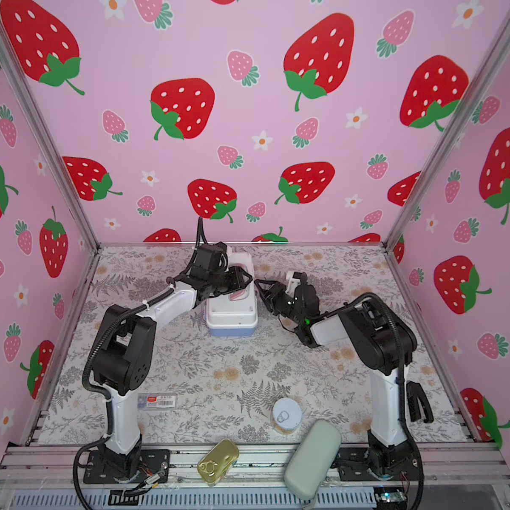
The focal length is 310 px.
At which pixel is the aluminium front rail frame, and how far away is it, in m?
(32, 476), 0.751 m
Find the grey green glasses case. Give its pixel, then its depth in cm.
(310, 464), 73.0 cm
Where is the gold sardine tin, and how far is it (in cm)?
(217, 462), 72.2 cm
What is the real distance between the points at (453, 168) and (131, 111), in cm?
96.8
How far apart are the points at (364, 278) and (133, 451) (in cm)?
92.6
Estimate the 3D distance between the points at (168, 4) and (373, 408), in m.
1.01
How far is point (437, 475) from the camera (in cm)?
74.2
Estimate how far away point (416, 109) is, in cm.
88.6
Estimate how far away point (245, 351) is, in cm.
95.5
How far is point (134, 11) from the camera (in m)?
0.72
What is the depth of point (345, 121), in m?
0.91
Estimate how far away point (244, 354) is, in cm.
95.2
